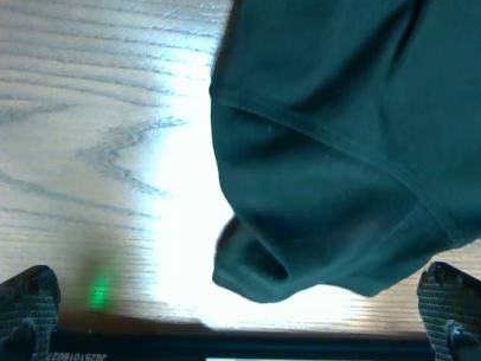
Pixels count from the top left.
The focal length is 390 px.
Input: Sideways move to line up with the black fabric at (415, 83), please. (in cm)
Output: right 9.3
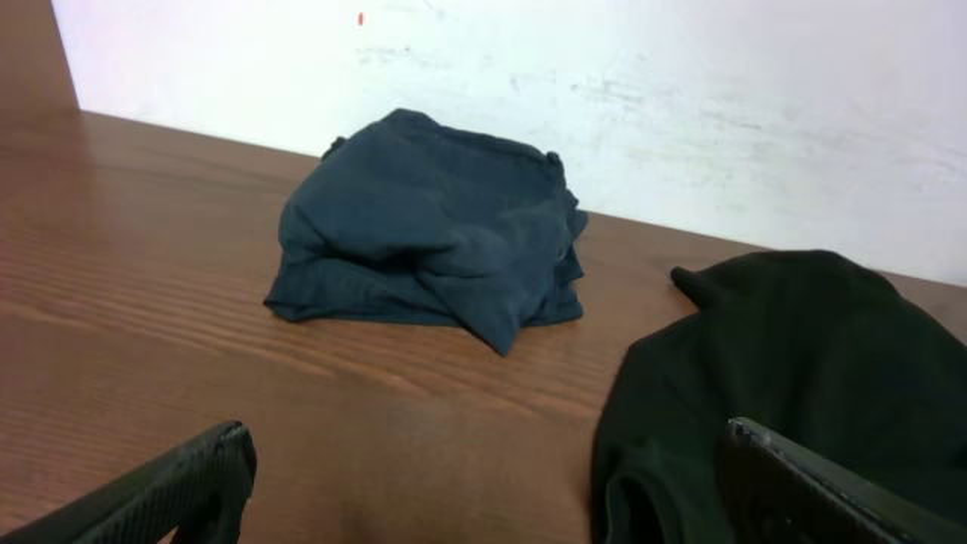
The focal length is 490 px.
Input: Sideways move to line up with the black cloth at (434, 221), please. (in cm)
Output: left 3.7
